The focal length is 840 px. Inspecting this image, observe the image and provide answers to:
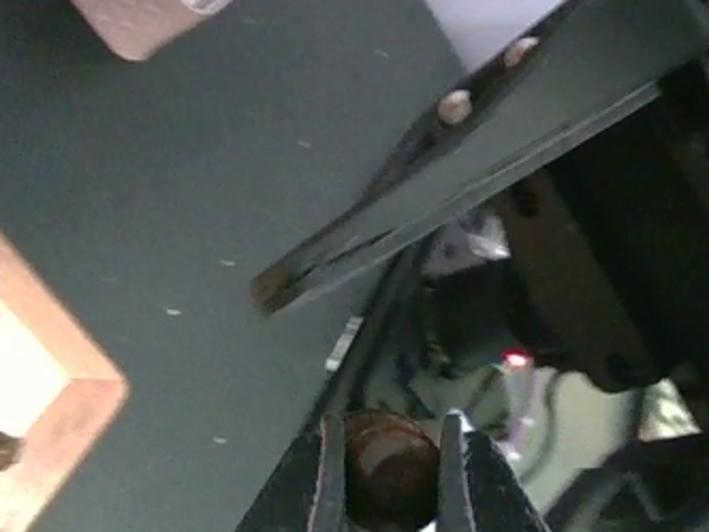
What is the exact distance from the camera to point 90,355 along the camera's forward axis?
315mm

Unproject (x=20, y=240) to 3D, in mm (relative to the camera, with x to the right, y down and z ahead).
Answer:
(-130, -10, 330)

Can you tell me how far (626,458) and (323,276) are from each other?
0.083m

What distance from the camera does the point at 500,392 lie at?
0.583 metres

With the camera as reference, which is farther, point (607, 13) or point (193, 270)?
point (193, 270)

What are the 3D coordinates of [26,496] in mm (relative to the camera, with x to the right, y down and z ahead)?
(-106, 74, 283)

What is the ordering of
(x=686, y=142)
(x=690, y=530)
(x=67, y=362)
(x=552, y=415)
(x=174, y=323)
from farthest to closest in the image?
(x=552, y=415) > (x=174, y=323) > (x=67, y=362) > (x=686, y=142) > (x=690, y=530)

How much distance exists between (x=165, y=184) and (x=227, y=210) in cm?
4.0

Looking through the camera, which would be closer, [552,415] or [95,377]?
[95,377]

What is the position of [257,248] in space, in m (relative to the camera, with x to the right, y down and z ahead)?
(-0.050, -0.010, 0.441)

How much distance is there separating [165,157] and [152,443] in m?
0.135

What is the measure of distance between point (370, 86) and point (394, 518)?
517 mm

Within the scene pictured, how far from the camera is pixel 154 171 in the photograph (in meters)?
0.397

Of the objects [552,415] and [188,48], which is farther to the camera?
[552,415]

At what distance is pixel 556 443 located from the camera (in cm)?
65.0

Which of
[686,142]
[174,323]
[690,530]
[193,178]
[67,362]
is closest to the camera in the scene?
[690,530]

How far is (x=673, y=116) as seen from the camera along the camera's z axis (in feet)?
0.466

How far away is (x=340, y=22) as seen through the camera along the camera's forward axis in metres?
0.571

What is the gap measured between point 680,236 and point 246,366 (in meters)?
0.286

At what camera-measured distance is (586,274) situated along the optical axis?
16.8cm

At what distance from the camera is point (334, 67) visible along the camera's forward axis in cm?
55.0

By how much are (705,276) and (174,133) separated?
12.21 inches

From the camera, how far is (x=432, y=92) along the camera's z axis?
656mm
